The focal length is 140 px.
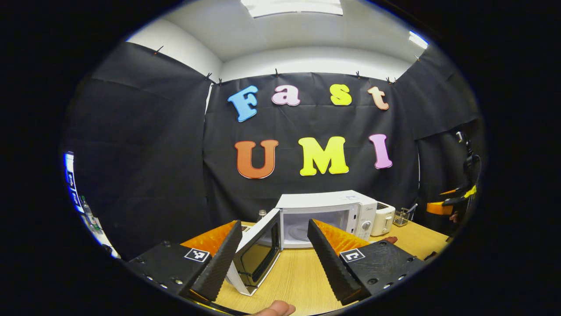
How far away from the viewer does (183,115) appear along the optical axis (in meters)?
0.770

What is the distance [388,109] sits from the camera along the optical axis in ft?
2.780

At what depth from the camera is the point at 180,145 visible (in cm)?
75.6

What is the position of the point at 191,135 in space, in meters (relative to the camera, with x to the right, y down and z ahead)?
(-0.613, -0.190, 0.836)

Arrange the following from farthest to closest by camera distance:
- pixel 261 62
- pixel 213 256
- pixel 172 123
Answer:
pixel 261 62, pixel 172 123, pixel 213 256

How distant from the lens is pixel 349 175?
861 mm

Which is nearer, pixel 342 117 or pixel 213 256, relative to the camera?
pixel 213 256

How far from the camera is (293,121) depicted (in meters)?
0.983

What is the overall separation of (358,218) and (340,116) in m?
0.828

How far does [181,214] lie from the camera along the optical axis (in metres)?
0.680

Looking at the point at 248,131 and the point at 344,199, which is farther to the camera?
the point at 248,131

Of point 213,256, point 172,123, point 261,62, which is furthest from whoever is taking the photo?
point 261,62

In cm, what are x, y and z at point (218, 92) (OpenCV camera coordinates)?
(-53.4, -67.8, 103.1)

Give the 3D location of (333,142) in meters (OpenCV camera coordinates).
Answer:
(0.386, -0.133, 0.922)

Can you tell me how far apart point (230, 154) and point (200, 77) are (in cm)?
82.5

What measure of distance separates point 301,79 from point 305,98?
0.247 metres

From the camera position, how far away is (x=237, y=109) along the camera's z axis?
3.329ft

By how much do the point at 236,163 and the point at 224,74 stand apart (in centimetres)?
140.5

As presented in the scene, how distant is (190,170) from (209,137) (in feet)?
1.032

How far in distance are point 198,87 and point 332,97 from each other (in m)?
1.101

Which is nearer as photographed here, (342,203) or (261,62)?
(342,203)

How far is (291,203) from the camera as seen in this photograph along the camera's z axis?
51.9 centimetres

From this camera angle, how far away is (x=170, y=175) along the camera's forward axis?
0.672 metres
